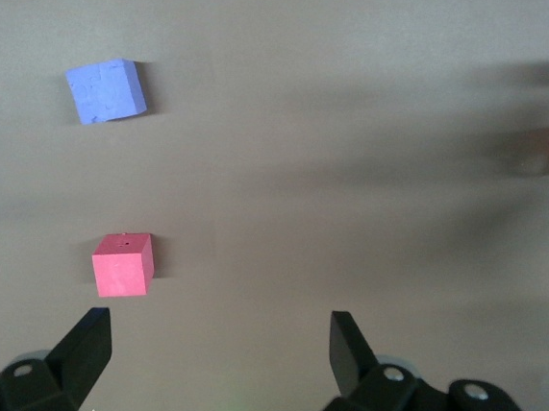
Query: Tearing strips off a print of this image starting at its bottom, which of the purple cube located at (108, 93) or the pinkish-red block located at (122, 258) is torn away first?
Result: The pinkish-red block.
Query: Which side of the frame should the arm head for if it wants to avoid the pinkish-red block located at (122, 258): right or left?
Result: Right.
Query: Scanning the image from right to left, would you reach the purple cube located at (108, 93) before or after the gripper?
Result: After.
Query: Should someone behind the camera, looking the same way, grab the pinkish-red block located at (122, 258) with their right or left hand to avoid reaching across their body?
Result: Left.
